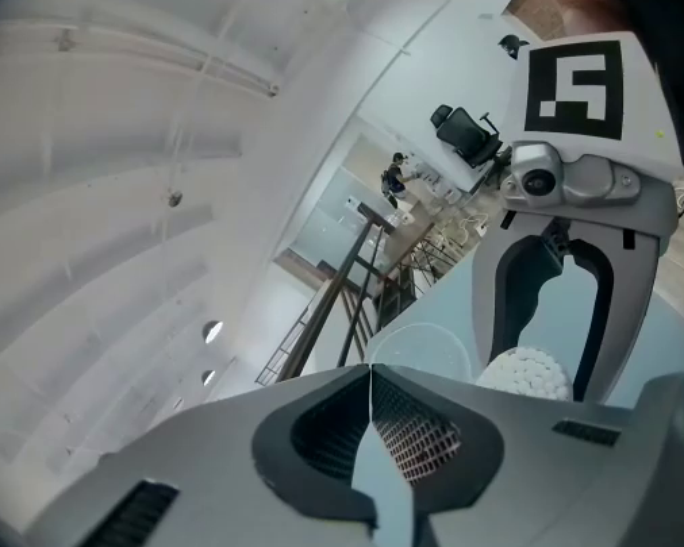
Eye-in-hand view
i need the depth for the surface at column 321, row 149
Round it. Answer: About 3.0 m.
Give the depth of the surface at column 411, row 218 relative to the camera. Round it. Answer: About 1.7 m.
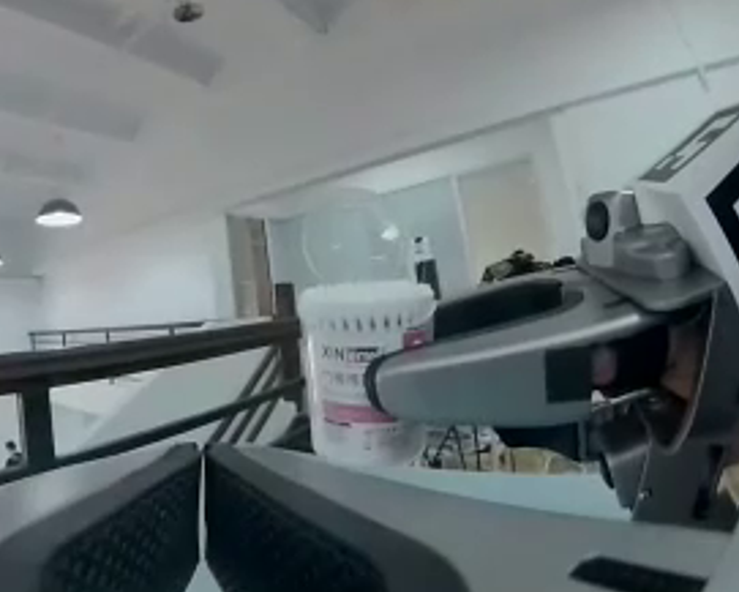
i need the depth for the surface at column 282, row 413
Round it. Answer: About 3.9 m.
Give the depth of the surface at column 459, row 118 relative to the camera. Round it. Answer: About 3.3 m.
